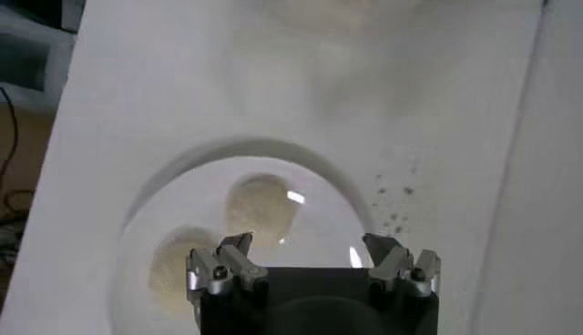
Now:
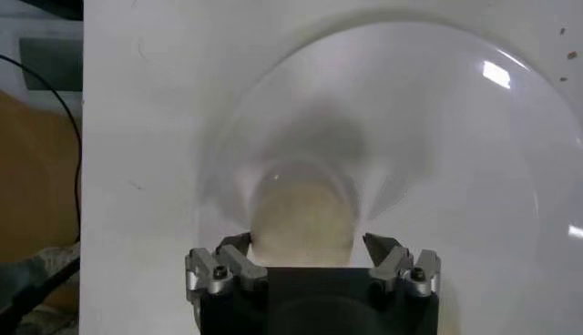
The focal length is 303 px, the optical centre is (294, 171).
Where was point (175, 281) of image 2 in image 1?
[86, 299]
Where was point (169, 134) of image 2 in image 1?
[106, 193]
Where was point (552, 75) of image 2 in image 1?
[370, 199]
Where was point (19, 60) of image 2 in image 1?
out of view
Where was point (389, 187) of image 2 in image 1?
[254, 254]
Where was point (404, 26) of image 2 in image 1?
[277, 159]
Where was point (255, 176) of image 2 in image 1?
[162, 234]
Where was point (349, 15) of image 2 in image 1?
[249, 138]
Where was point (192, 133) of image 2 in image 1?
[123, 195]
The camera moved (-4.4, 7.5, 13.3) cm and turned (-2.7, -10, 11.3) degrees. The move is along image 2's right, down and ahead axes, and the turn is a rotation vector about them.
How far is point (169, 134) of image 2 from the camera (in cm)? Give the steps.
Match in image 1: (106, 193)
Lens distortion: small
Without the rotation = (106, 193) rotated by (2.7, 10, -11.3) degrees = (179, 206)
Shift in y = 206 − 134 = 72 px
Pixels from centre = 206 − 171 = 35 px
Depth = (focal length × move down − pixels from centre × move ahead) / shift = (303 × 7.5 − 35 × 13.3) / 72 = (2272.5 − 465.5) / 72 = 1807 / 72 = 25.1 cm
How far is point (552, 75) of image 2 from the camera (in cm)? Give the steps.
Match in image 1: (370, 199)
Lens distortion: small
Without the rotation = (370, 199) rotated by (2.7, 10, -11.3) degrees = (432, 164)
Shift in x = 432 − 552 = -120 px
Pixels from centre = 432 − 294 = 138 px
Depth = (focal length × move right − pixels from centre × move ahead) / shift = (303 × (-4.4) − 138 × 13.3) / (-120) = (-1333.2 − 1835.4) / (-120) = -3168.6 / (-120) = 26.4 cm
